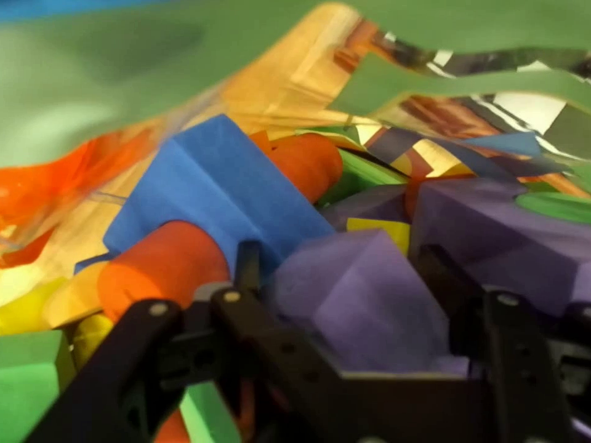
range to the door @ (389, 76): not visible
blue block visible: yes
the faceted purple block @ (370, 301) distance from viewpoint: 13.6cm
larger purple block position in the image: (486, 233)
pixel of the orange-red cylinder: (167, 264)
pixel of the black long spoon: black long spoon not visible
